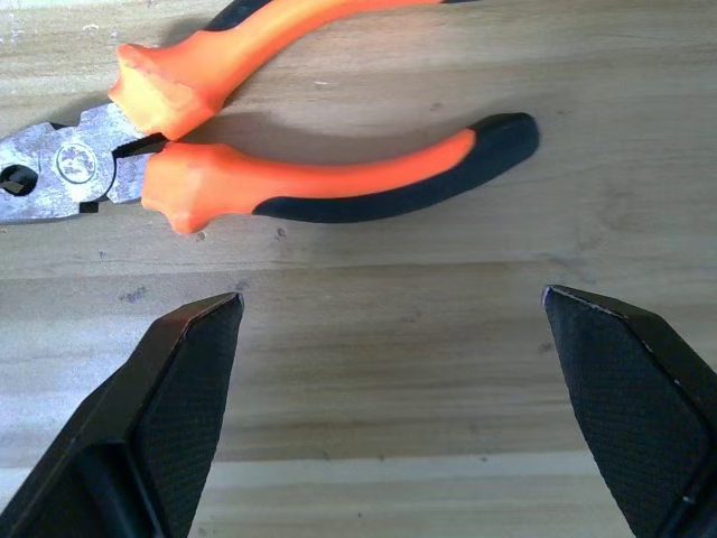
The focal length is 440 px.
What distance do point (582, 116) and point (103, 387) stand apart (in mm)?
120

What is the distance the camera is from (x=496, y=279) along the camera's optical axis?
123mm

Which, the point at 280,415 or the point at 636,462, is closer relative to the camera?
the point at 636,462

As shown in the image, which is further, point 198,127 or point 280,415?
point 280,415

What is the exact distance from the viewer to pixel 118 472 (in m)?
0.057

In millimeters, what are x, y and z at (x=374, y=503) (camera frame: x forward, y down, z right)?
(143, 77, 7)

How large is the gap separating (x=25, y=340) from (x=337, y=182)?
10.9 cm

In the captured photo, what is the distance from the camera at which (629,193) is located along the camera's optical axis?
116 millimetres

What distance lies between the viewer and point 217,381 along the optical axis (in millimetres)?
85

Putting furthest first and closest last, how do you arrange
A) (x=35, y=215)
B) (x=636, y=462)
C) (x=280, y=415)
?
(x=280, y=415)
(x=35, y=215)
(x=636, y=462)

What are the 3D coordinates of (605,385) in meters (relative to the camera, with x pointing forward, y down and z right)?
(0.078, 0.021, 0.045)

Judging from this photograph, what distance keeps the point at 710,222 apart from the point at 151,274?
6.08 inches

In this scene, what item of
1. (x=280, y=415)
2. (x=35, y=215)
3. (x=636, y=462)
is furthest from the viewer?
(x=280, y=415)

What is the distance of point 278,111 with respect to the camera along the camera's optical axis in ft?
0.366

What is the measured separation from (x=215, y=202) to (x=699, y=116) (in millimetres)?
123

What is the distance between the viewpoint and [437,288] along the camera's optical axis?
12.4 cm

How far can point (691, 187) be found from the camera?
11.5cm

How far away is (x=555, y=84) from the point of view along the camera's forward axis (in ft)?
0.361

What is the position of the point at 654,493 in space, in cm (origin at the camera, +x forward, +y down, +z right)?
(6.6, 3.4, 4.6)

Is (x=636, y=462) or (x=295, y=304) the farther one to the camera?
(x=295, y=304)

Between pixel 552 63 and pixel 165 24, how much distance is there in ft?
0.316

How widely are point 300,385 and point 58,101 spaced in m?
0.101

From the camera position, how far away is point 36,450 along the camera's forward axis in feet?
0.463
